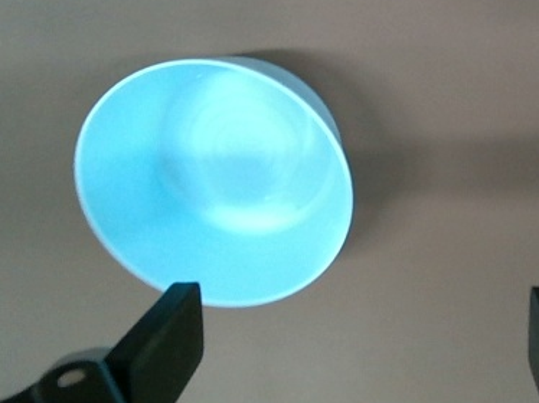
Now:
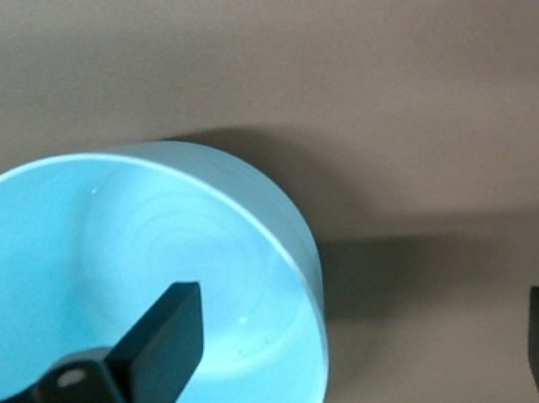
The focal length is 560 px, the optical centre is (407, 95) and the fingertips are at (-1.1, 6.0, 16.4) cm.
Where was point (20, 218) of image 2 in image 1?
[133, 109]
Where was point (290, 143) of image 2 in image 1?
[327, 64]
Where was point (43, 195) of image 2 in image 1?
[150, 92]
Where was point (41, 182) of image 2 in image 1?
[153, 82]
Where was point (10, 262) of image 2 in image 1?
[120, 147]
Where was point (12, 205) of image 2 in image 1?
[126, 102]
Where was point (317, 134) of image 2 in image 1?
[347, 57]
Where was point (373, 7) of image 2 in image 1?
out of view
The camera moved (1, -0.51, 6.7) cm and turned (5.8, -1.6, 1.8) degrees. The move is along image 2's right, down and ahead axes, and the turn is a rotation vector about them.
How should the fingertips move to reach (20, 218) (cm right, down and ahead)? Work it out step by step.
Match in image 1: (133, 109)
Lens distortion: small
Corrected for the turn = (133, 109) rotated by (-5.8, 1.6, -1.8) degrees = (151, 174)
Disparity in x = 151 − 20 = 131 px
Pixels from centre = 151 − 407 = -256 px
Depth = (focal length × move right − pixels from centre × move ahead) ÷ disparity = (560 × 1 − (-256) × 6.7) ÷ 131 = (560 − (-1715.2)) ÷ 131 = 2275.2 ÷ 131 = 17.4 cm
Right of the camera ≈ -12.2 cm
Down from the camera ≈ 3.9 cm
From the fingertips = (right, down, depth) − fingertips = (-12.2, 3.9, 17.4) − (-1.1, 6.0, 16.4) = (-11.1, -2.1, 1.0) cm
Between the fingers? no
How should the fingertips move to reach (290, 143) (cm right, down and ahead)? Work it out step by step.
Match in image 1: (327, 64)
Lens distortion: small
Corrected for the turn = (327, 64) rotated by (-5.8, 1.6, -1.8) degrees = (343, 123)
Disparity in x = 343 − 290 = 53 px
Pixels from centre = 343 − 407 = -64 px
Depth = (focal length × move right − pixels from centre × move ahead) ÷ disparity = (560 × 1 − (-64) × 6.7) ÷ 53 = (560 − (-428.8)) ÷ 53 = 988.8 ÷ 53 = 18.7 cm
Right of the camera = (x − centre x) × depth ÷ focal length = (290 − 407) × 18.7 ÷ 560 = -3.9 cm
Down from the camera = (y − centre y) × depth ÷ focal length = (143 − 95) × 18.7 ÷ 560 = 1.6 cm
From the fingertips = (right, down, depth) − fingertips = (-3.9, 1.6, 18.7) − (-1.1, 6.0, 16.4) = (-2.8, -4.4, 2.3) cm
Between the fingers? no
